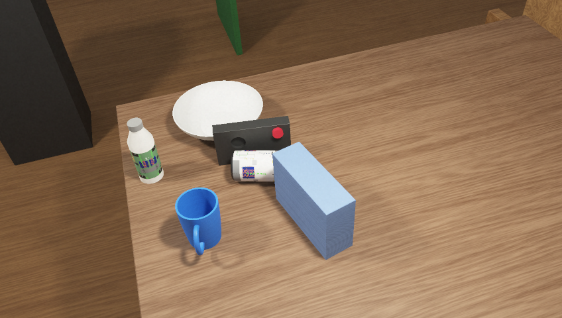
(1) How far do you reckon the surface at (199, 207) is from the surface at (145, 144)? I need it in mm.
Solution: 179
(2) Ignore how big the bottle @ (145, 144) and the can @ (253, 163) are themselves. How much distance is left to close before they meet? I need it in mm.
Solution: 160
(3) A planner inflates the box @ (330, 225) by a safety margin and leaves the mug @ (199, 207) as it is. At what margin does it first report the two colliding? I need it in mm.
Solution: 127
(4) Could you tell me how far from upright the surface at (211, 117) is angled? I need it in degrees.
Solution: 88
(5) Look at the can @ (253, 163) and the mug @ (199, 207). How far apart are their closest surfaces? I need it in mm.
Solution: 102
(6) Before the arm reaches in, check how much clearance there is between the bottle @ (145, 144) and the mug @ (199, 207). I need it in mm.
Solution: 158
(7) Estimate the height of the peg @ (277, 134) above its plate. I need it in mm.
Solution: 9
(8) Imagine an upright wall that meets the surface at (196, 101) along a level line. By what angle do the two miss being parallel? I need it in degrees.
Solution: 48
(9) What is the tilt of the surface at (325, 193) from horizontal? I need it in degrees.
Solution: 0
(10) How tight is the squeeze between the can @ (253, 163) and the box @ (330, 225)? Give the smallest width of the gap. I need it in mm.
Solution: 12
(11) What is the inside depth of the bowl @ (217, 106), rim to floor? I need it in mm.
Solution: 52
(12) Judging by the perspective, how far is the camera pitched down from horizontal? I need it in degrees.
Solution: 44
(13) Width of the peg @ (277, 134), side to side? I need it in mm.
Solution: 23
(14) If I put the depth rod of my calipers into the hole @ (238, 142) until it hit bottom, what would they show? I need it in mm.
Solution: 8
